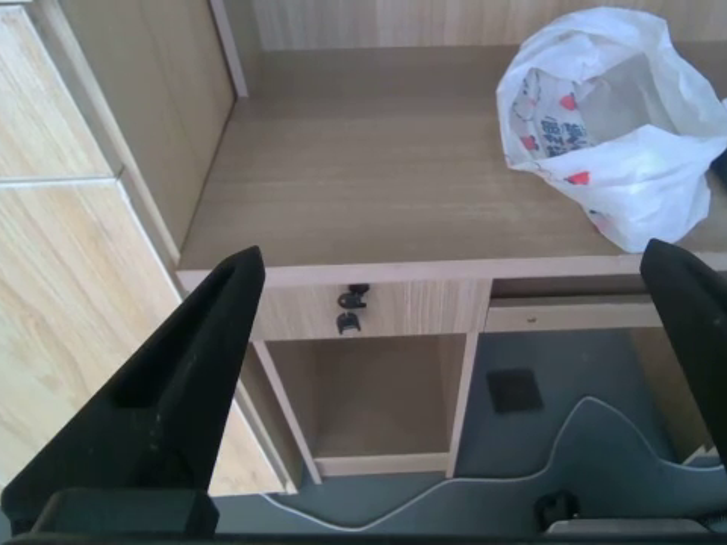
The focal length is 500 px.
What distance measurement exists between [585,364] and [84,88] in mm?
1060

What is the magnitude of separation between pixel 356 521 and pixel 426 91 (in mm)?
762

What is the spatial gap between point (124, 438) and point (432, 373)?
93.4 centimetres

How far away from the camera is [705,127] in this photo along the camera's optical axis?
495 millimetres

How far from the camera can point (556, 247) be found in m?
0.47

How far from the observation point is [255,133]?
0.61m

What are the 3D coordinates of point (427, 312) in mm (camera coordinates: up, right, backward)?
(-44, 71, -544)

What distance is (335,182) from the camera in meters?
0.55

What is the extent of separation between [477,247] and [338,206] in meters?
0.15

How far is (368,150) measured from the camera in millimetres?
585

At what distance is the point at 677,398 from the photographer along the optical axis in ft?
3.16

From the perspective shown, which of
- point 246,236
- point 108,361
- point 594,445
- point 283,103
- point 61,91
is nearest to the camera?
point 61,91

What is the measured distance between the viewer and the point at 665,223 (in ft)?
1.45

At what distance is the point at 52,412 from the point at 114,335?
0.691 feet

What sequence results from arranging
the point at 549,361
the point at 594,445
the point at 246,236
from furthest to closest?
the point at 549,361 → the point at 594,445 → the point at 246,236

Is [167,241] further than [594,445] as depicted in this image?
No

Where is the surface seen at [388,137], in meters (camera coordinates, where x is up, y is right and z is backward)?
(0.160, 0.030, -0.599)

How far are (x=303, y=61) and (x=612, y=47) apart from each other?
410 millimetres

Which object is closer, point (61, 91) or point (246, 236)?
point (61, 91)

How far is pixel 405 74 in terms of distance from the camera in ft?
2.28

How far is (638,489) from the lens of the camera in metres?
0.93

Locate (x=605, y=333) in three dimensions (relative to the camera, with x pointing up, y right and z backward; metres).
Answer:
(-0.145, 0.568, -1.137)

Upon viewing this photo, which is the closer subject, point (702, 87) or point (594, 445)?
point (702, 87)
